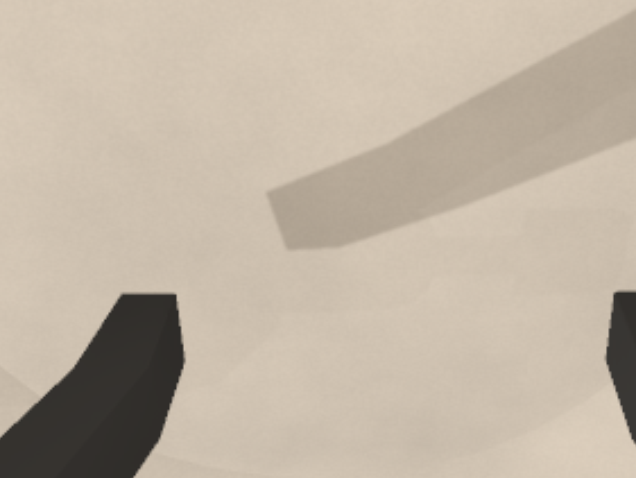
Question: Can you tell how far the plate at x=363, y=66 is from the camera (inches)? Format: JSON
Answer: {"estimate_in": 5.7}

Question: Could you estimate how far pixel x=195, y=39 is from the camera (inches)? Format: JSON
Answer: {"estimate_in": 5.6}

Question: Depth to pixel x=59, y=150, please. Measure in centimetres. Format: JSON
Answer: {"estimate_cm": 15.8}

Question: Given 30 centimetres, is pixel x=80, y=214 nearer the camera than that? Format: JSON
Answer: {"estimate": true}

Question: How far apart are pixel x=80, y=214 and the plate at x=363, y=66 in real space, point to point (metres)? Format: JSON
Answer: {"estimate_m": 0.061}

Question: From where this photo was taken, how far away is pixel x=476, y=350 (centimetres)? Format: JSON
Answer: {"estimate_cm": 19.0}

